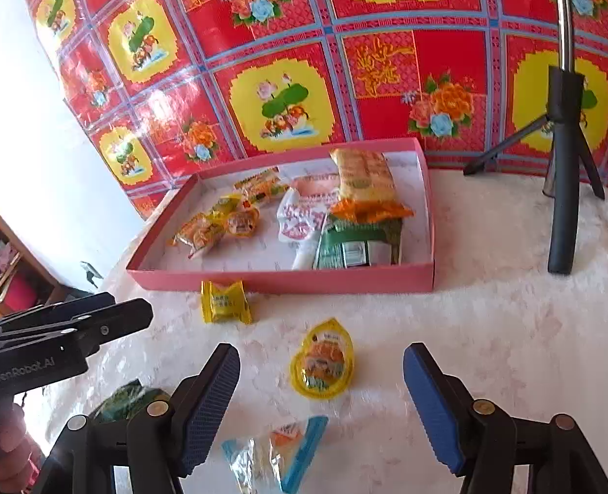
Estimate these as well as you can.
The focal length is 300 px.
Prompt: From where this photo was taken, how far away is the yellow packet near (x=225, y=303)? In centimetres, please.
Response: 21.0 cm

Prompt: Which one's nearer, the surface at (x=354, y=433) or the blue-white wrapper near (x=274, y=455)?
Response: The blue-white wrapper near (x=274, y=455)

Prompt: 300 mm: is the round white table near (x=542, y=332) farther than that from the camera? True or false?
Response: False

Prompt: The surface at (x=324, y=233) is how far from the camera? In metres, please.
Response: 0.208 m

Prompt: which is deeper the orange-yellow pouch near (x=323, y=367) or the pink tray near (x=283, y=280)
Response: The pink tray

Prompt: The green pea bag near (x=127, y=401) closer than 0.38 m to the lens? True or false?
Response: True

